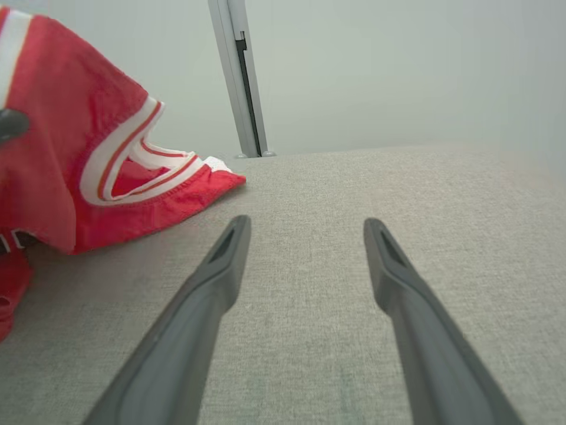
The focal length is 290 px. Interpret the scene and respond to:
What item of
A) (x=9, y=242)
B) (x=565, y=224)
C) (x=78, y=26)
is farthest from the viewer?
(x=78, y=26)

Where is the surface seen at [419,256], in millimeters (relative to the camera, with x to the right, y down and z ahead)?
(106, 34, 215)

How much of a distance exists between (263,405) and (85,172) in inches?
7.20

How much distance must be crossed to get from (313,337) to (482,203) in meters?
0.210

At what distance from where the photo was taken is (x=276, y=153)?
28.06 inches

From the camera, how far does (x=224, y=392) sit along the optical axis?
159mm

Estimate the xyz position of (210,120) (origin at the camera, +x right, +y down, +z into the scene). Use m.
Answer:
(-0.164, -0.210, 0.675)

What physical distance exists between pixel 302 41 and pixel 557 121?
60.9 centimetres

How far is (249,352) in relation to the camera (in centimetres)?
17.4

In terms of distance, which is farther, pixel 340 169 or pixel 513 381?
pixel 340 169

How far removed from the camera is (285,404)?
0.493 feet

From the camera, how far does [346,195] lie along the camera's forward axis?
0.960 ft

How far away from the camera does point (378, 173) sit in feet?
1.075

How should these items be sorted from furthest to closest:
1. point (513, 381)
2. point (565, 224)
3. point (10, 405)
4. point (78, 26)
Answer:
point (78, 26), point (565, 224), point (10, 405), point (513, 381)

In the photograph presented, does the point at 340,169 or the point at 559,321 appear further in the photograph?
the point at 340,169

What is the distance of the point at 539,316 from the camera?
0.533ft

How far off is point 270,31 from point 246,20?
0.161 feet

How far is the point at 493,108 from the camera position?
1.946 ft

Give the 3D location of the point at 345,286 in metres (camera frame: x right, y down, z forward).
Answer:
(0.044, 0.052, 0.201)

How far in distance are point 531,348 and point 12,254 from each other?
38.2 cm

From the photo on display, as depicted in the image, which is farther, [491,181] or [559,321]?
[491,181]

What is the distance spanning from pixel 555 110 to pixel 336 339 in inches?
30.40

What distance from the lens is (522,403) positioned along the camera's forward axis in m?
0.130
